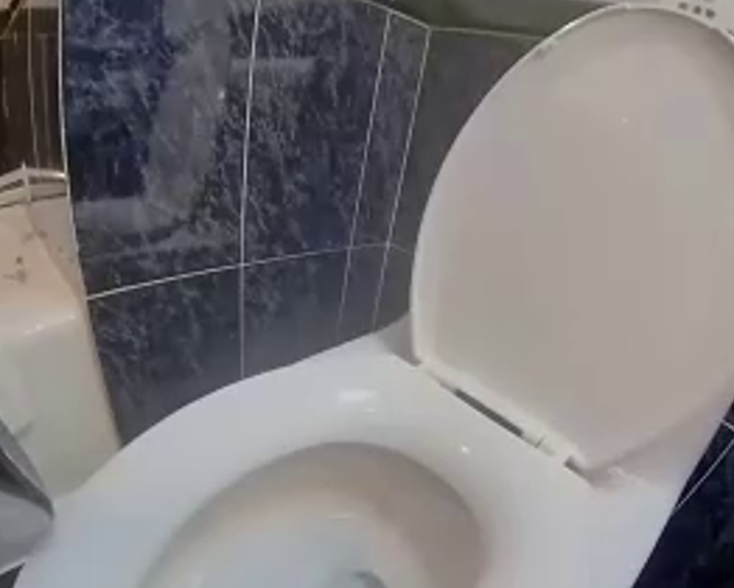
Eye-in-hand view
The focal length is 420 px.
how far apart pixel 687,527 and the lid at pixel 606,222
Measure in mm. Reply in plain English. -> Close to 517 mm.
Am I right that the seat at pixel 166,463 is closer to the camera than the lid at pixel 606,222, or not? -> yep
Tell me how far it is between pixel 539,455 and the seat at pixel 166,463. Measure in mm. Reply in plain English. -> They're about 336 mm apart.
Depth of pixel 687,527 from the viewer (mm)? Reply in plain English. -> 508 mm or so.
